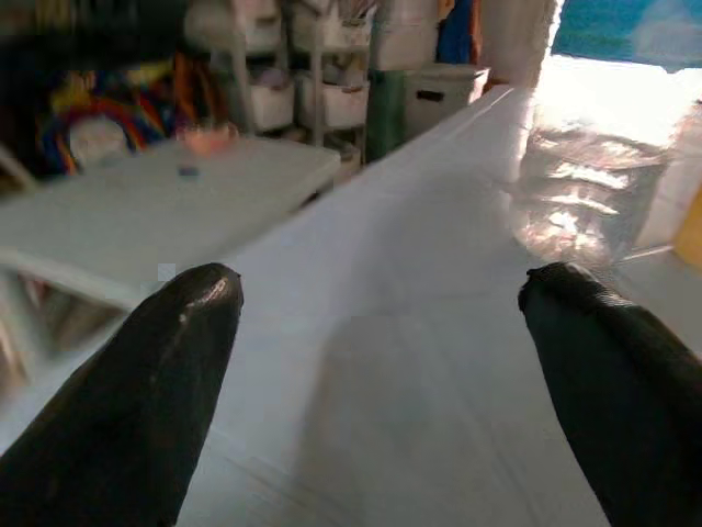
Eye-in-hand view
<question>farther from camera: the spot at pixel x=668, y=367 than the spot at pixel x=37, y=313? (yes/no)</question>
<answer>No</answer>
<question>I wonder if the spot at pixel x=140, y=202 is further away from the camera than the spot at pixel x=264, y=495. (yes/no)</question>
<answer>Yes</answer>
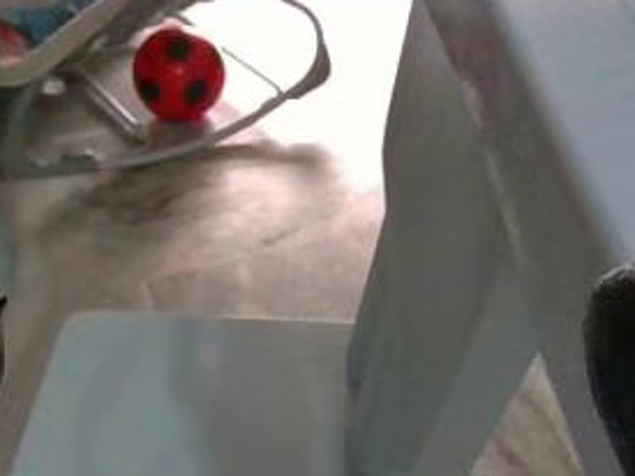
<question>farther from camera: the spot at pixel x=77, y=426 than the spot at pixel x=490, y=153? (yes/no)</question>
<answer>Yes</answer>
<question>I wonder if the spot at pixel x=192, y=412 is further away from the camera than the spot at pixel x=536, y=33. (yes/no)</question>
<answer>Yes</answer>
